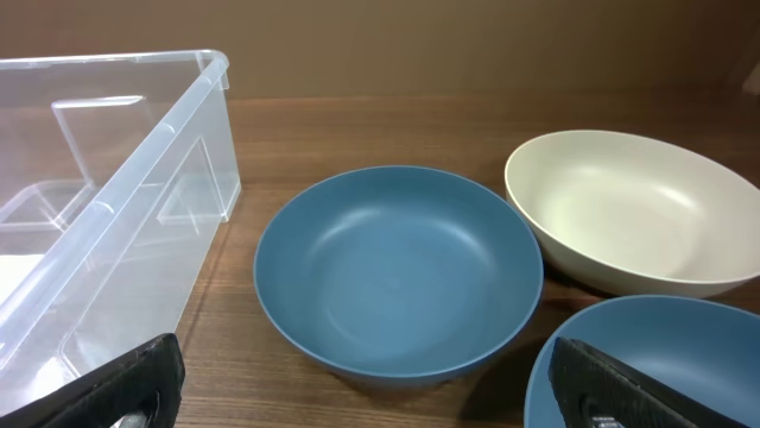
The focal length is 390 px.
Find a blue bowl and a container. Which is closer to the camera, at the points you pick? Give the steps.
Blue bowl: at (399, 269), depth ≈ 31.4 cm
Container: at (120, 178), depth ≈ 20.1 cm
Compare the depths: 20.1 < 31.4
Closer: container
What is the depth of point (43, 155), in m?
0.40
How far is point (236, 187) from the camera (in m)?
0.40
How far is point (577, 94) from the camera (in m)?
0.57
